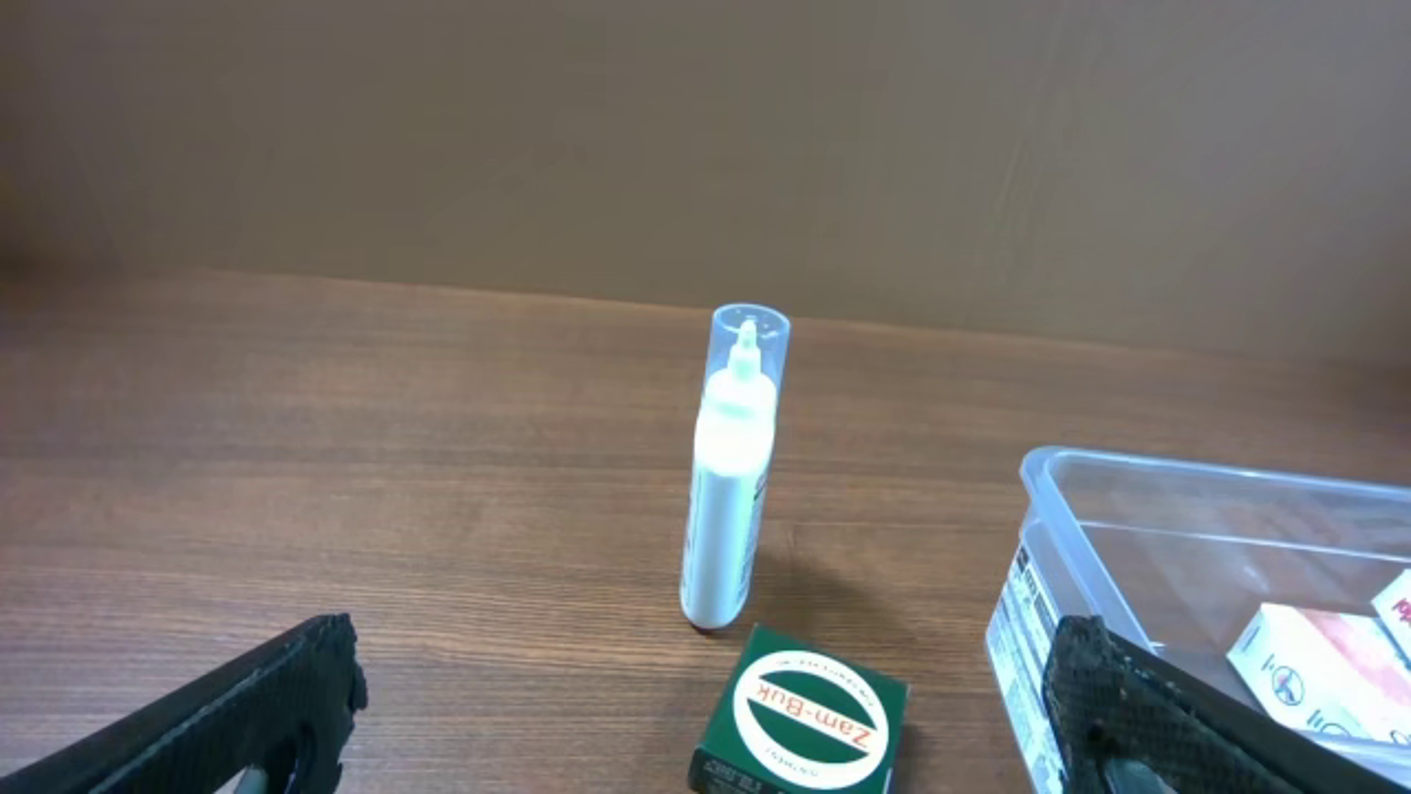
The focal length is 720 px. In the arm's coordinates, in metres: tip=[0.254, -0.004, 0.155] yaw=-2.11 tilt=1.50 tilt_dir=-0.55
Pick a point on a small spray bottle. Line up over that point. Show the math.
Small spray bottle: pixel (733, 420)
Spot straight below the gripper: below the picture
Error right in the picture: about 0.017 m
Error up in the picture: about 0.166 m
Picture right, in the arm's axes = (cos(yaw), sin(yaw)) = (cos(-2.11), sin(-2.11)) = (-0.513, -0.858)
Picture up, in the arm's axes = (-sin(yaw), cos(yaw)) = (0.858, -0.513)
Move = error right * picture right + error up * picture up = 0.017 * (-0.513, -0.858) + 0.166 * (0.858, -0.513) = (0.134, -0.100) m
Target = tip + move = (0.254, -0.004) + (0.134, -0.100) = (0.388, -0.104) m
Distance to move = sqrt(0.134^2 + (-0.100)^2) = 0.167 m
Already lined up (within 0.02 m)? 0.167 >= 0.02, so no
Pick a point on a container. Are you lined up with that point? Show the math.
Container: pixel (1169, 543)
Spot straight below the gripper: below the picture
Error right in the picture: about 0.214 m
Error up in the picture: about 0.170 m
Picture right, in the arm's axes = (cos(yaw), sin(yaw)) = (cos(-2.11), sin(-2.11)) = (-0.513, -0.858)
Picture up, in the arm's axes = (-sin(yaw), cos(yaw)) = (0.858, -0.513)
Move = error right * picture right + error up * picture up = 0.214 * (-0.513, -0.858) + 0.170 * (0.858, -0.513) = (0.036, -0.271) m
Target = tip + move = (0.254, -0.004) + (0.036, -0.271) = (0.290, -0.275) m
Distance to move = sqrt(0.036^2 + (-0.271)^2) = 0.273 m
Lined up (within 0.02 m)? 0.273 >= 0.02, so no
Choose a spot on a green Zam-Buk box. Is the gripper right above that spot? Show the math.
Green Zam-Buk box: pixel (805, 724)
Spot straight below the gripper: below the picture
Error right in the picture: about 0.052 m
Error up in the picture: about 0.096 m
Picture right, in the arm's axes = (cos(yaw), sin(yaw)) = (cos(-2.11), sin(-2.11)) = (-0.513, -0.858)
Picture up, in the arm's axes = (-sin(yaw), cos(yaw)) = (0.858, -0.513)
Move = error right * picture right + error up * picture up = 0.052 * (-0.513, -0.858) + 0.096 * (0.858, -0.513) = (0.056, -0.094) m
Target = tip + move = (0.254, -0.004) + (0.056, -0.094) = (0.310, -0.098) m
Distance to move = sqrt(0.056^2 + (-0.094)^2) = 0.109 m
Lined up (within 0.02 m)? 0.109 >= 0.02, so no
